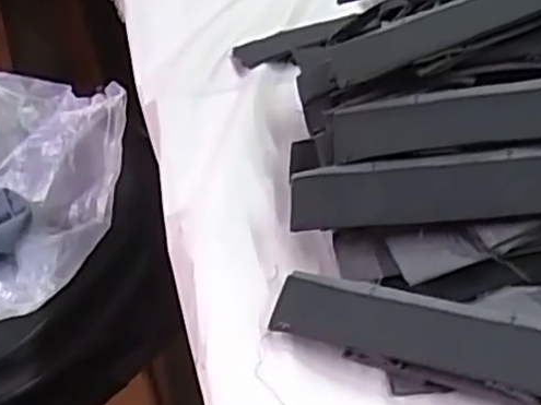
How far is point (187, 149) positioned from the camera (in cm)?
62.0

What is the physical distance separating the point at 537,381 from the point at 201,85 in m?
0.421

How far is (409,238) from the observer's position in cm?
47.8

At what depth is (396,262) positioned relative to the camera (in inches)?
18.46

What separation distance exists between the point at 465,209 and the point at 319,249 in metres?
0.110

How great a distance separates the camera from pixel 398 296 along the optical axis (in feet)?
1.469

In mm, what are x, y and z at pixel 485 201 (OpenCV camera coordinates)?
(127, 1, 463)

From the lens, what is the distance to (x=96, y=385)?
0.865m

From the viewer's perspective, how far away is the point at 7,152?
1.017 metres

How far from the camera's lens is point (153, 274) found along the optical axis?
914 mm

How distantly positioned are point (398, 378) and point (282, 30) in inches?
17.35

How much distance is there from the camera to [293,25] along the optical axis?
77.2 centimetres

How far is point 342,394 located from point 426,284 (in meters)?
0.085

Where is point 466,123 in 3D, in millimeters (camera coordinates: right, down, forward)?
(120, -47, 486)

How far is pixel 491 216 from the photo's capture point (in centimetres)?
46.1

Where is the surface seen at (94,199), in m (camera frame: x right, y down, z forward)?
(-0.229, -0.003, 0.959)
